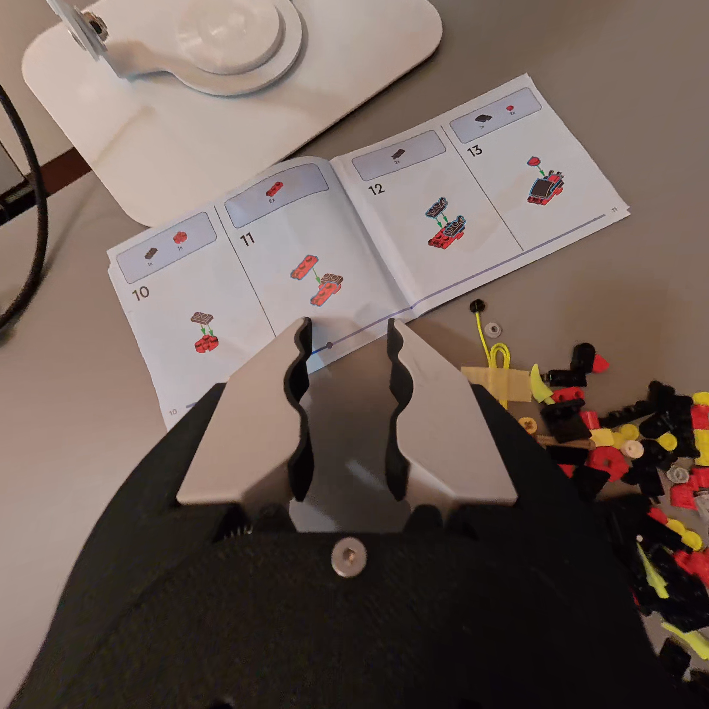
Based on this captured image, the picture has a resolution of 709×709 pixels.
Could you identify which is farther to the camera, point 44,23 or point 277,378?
point 44,23

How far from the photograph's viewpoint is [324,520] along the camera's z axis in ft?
0.454

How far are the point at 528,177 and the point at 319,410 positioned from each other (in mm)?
174

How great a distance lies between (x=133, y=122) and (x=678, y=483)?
13.51 inches

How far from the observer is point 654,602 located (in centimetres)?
12.6

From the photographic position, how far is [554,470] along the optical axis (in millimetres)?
69

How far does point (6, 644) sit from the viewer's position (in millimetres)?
129

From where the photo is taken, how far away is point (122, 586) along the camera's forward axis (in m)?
0.050

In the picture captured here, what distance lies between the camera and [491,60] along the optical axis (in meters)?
0.185

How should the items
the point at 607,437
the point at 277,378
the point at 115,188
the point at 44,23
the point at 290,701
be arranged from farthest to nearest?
the point at 44,23, the point at 115,188, the point at 607,437, the point at 277,378, the point at 290,701

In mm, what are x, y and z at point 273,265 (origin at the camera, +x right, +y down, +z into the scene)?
(-42, -46, 155)

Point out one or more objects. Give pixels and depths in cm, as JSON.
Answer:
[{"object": "open instruction booklet", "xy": [345, 230], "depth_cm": 16.0}, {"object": "taped tag", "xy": [494, 373], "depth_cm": 14.6}]

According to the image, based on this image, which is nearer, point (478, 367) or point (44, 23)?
point (478, 367)

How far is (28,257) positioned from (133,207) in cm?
6.3

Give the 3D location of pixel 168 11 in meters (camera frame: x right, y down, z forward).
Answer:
(-0.116, -0.214, 0.186)

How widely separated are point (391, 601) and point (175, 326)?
0.152 m

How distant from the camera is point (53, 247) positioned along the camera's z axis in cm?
16.4

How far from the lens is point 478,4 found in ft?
0.633
